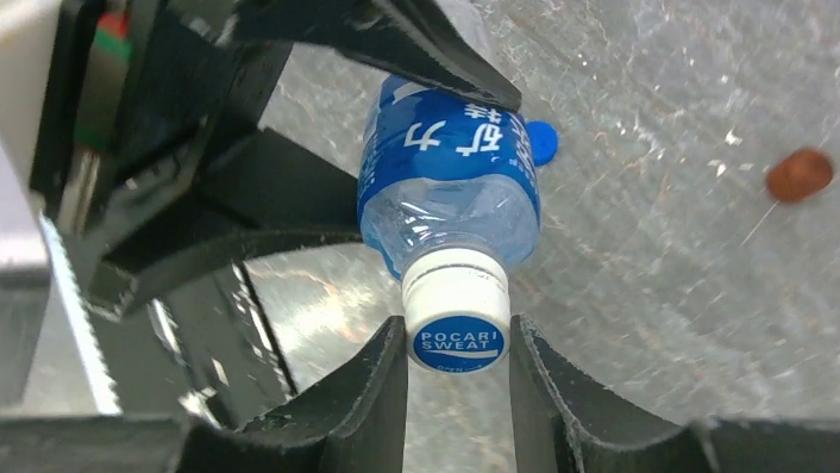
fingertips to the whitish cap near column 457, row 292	18 millimetres
